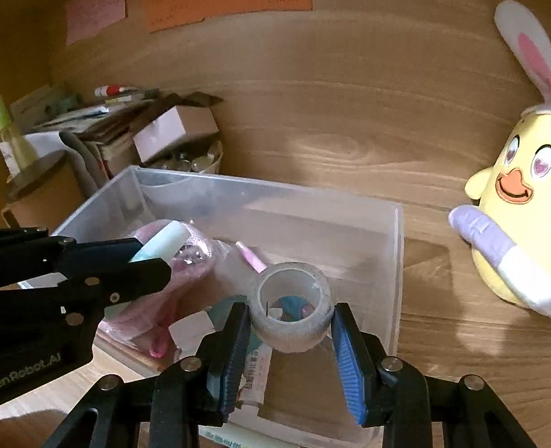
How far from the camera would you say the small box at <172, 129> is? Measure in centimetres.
26.5 centimetres.

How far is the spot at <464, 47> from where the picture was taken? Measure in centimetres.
18.2 centimetres.

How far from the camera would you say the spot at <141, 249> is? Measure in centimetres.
15.1 centimetres.

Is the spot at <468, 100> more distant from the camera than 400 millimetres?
No.

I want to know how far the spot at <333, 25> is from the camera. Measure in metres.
0.219 metres.

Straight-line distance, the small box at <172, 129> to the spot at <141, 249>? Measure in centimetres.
16.3 centimetres.

